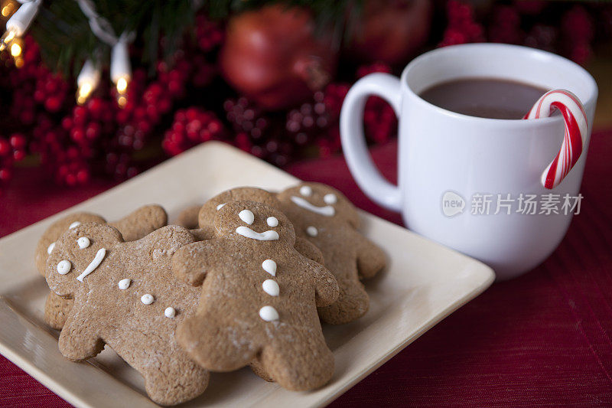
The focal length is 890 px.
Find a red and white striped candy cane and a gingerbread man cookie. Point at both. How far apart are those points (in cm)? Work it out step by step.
Red and white striped candy cane: pixel (571, 132), depth ~ 39.3 cm
Gingerbread man cookie: pixel (256, 298), depth ~ 37.0 cm
Offset in the image plane ~ 15.4 cm
Depth offset = 39.3 - 37.0 = 2.3 cm
Distance = sqrt(offset in the image plane**2 + depth offset**2) = sqrt(15.4**2 + 2.3**2) = 15.6 cm
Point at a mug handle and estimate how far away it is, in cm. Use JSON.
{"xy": [358, 137], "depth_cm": 48.7}
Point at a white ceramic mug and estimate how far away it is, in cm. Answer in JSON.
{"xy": [471, 154], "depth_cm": 41.2}
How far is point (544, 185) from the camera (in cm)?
40.8
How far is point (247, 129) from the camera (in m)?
0.552
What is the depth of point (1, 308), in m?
0.402
